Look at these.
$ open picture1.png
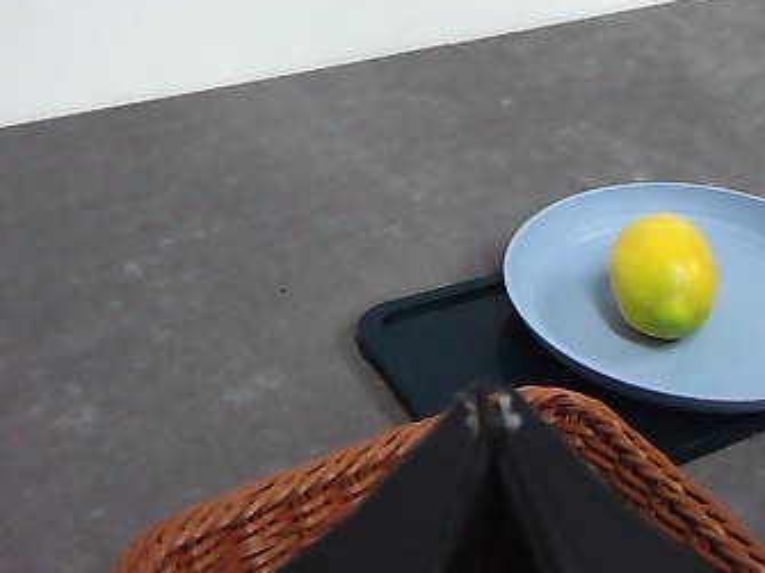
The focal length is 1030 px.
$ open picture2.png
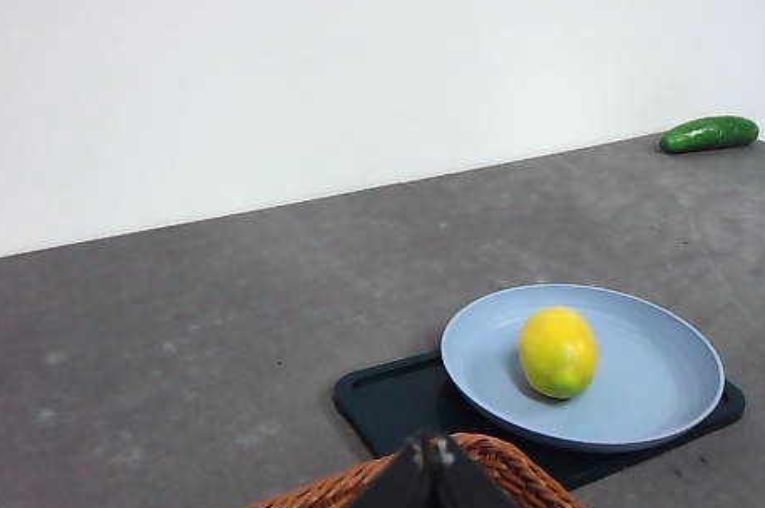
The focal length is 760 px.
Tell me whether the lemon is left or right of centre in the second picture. right
